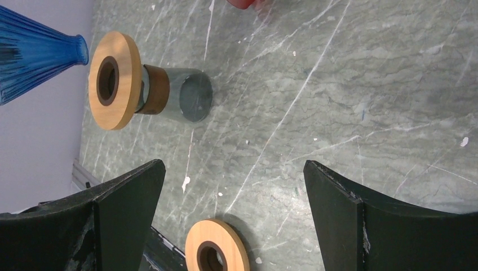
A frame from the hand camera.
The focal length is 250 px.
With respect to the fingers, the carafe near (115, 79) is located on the left.
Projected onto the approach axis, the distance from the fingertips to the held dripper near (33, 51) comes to 10.9 centimetres.
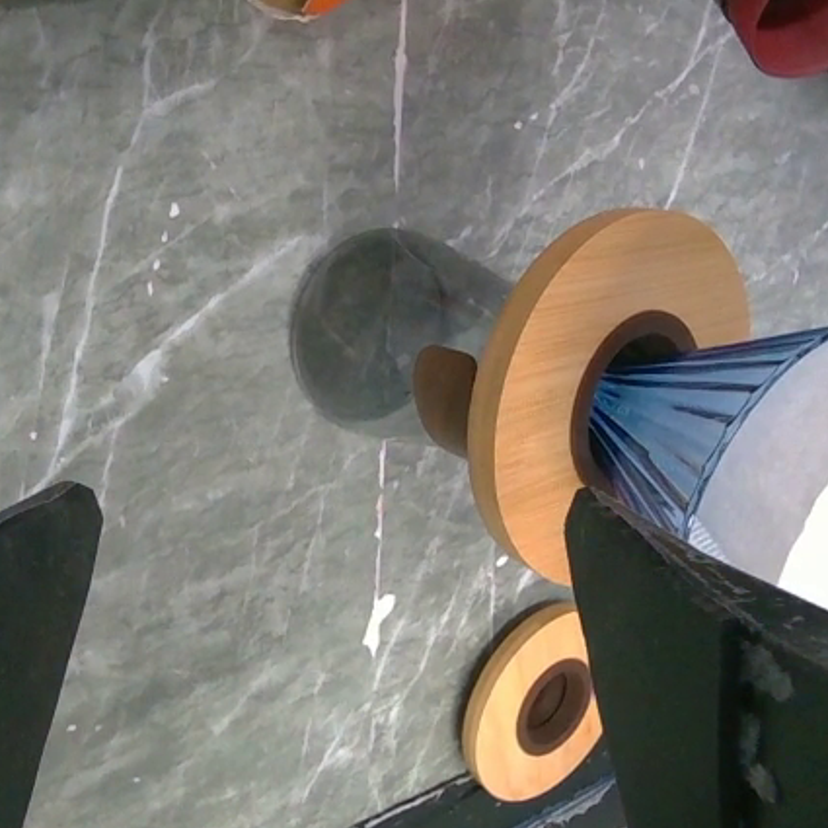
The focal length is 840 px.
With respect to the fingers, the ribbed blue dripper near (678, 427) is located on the right.
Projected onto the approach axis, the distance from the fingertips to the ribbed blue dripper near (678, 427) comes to 4.9 centimetres.
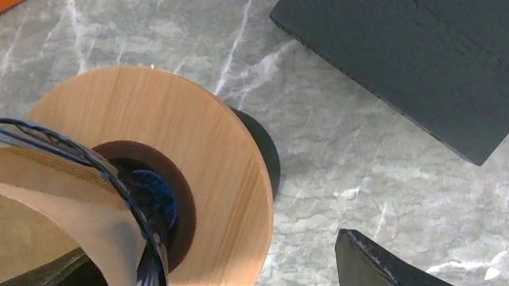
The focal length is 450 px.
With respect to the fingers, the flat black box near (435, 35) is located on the right.
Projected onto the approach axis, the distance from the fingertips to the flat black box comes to 15.1 centimetres.
